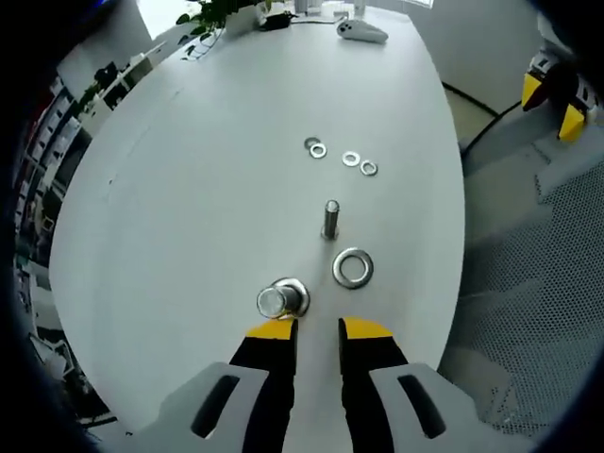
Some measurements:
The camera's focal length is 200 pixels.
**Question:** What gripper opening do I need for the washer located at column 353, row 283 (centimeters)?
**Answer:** Looks like 3.8 centimeters.

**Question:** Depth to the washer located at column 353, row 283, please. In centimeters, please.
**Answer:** Estimated at 17.2 centimeters.

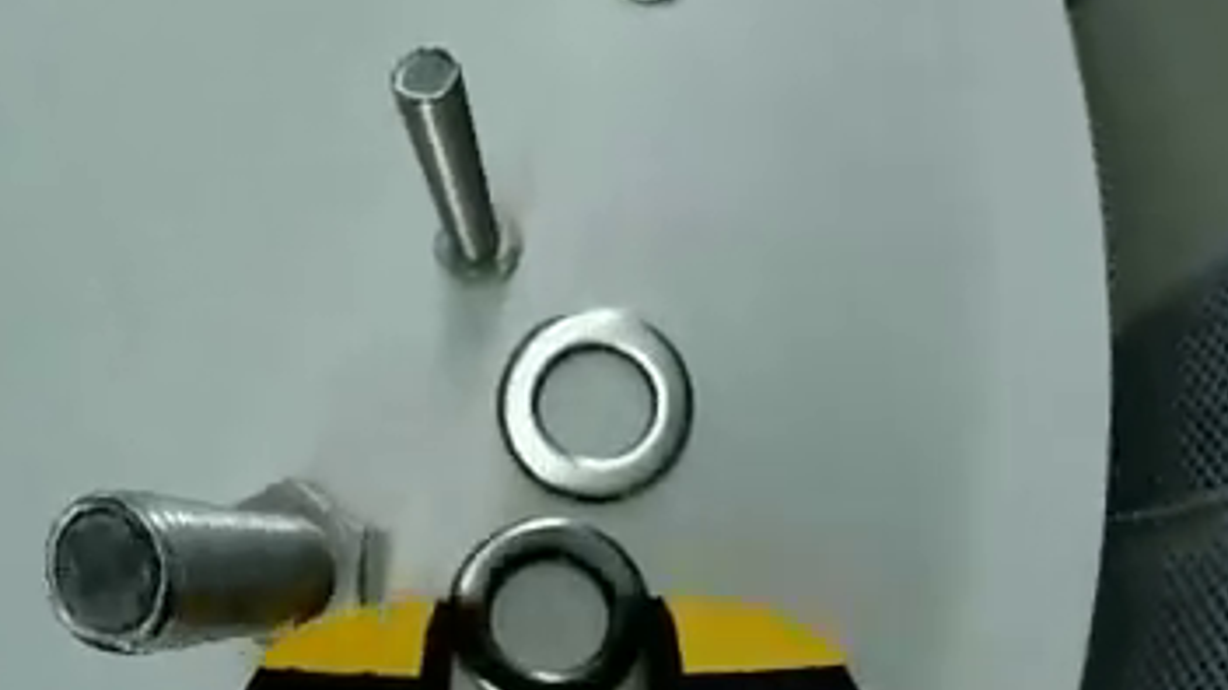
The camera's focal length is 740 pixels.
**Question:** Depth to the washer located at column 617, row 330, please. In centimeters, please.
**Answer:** Estimated at 14.6 centimeters.

